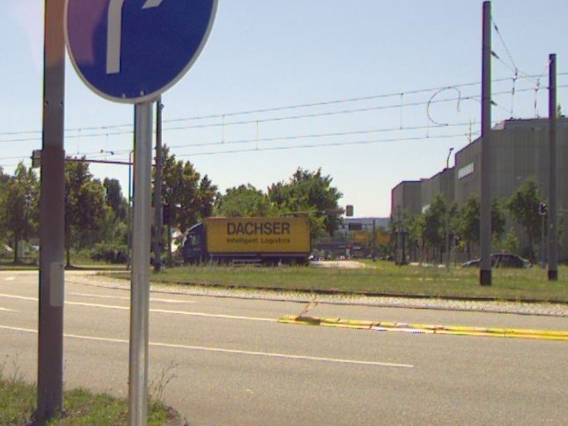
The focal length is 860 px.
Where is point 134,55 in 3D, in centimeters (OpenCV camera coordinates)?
(-47, -48, 271)

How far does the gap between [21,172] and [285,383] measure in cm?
7056

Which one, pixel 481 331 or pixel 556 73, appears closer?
pixel 481 331

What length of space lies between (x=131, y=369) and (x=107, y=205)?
6340 cm

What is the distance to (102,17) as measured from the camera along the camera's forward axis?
282cm

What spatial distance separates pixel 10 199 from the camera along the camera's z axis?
242 feet

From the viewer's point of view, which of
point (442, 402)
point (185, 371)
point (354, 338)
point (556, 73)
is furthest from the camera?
point (556, 73)

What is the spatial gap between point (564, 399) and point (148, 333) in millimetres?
6346

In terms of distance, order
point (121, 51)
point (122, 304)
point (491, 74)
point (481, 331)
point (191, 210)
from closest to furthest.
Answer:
point (121, 51) → point (481, 331) → point (122, 304) → point (491, 74) → point (191, 210)

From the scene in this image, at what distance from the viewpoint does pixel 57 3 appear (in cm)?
268

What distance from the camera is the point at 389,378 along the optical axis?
958 cm

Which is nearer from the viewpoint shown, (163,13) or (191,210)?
(163,13)

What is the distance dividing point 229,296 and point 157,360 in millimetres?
10362

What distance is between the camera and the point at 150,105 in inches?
106

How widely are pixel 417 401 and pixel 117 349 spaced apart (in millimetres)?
4407

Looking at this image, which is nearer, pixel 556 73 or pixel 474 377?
pixel 474 377

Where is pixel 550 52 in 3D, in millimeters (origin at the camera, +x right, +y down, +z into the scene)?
(10122, -6078, 37695)

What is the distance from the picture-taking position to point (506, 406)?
27.1ft

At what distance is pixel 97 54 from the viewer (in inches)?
110

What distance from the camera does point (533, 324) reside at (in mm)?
14732

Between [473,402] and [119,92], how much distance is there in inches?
246

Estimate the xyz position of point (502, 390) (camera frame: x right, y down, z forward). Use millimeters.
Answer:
(2033, 1656, 9069)

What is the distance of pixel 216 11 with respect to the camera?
102 inches
